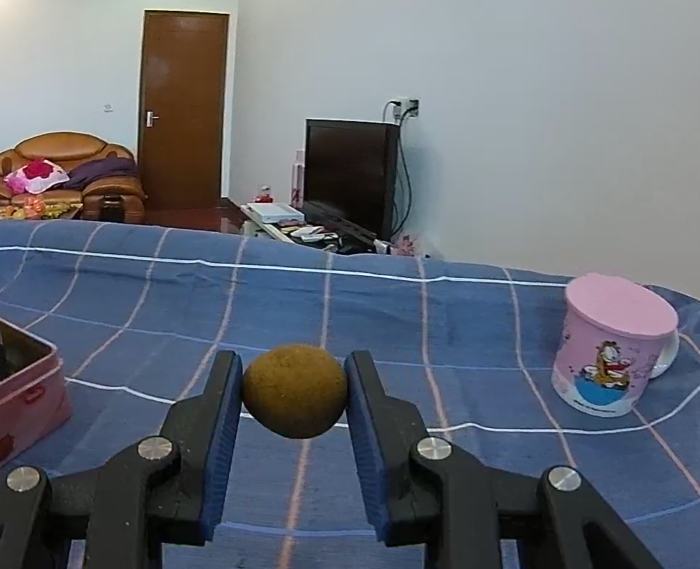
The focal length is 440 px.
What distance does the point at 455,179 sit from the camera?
149.2 cm

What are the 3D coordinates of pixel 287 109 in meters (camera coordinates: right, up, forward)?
(-0.401, 1.176, 2.791)

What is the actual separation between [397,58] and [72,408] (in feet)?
5.956

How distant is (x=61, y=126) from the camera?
3315mm

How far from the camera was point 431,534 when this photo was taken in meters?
0.068

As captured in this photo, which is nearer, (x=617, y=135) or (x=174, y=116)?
(x=617, y=135)

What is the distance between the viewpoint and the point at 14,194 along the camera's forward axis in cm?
255.2

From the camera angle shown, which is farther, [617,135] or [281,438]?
[617,135]

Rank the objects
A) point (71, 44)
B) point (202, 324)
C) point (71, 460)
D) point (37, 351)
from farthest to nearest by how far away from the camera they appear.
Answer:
point (71, 44) > point (202, 324) > point (37, 351) > point (71, 460)

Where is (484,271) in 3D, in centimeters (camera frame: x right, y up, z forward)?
(13.2, 1.1, 42.1)

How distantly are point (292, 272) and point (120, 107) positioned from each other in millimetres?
4139

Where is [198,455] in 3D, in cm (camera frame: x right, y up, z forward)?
(-2.8, -3.3, 7.6)

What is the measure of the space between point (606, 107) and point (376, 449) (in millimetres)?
1168

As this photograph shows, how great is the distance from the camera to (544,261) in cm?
118.7

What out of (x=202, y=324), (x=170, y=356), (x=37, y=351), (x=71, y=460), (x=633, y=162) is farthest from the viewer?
(x=633, y=162)

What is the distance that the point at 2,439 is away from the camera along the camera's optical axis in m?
0.181

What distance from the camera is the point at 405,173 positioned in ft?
5.654

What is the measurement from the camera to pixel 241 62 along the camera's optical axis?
376.0 centimetres

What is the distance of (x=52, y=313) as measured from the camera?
0.358 metres

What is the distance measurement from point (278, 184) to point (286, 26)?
45.30 inches

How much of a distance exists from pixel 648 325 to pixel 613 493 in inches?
4.91

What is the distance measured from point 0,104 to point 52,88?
1.861 feet

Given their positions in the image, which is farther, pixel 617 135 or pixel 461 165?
pixel 461 165
